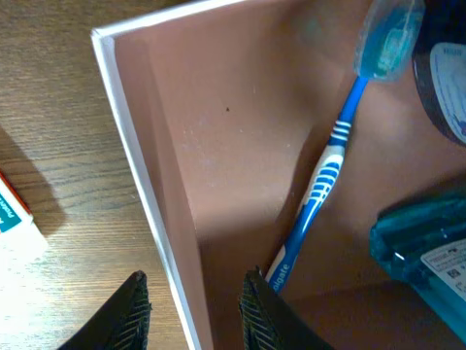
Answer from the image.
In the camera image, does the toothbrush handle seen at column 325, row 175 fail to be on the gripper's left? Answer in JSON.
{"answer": "yes"}

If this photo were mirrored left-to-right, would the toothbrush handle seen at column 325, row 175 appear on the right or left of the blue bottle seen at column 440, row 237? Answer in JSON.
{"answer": "right"}

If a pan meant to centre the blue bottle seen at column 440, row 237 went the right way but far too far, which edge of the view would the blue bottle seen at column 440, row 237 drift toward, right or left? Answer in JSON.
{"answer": "left"}

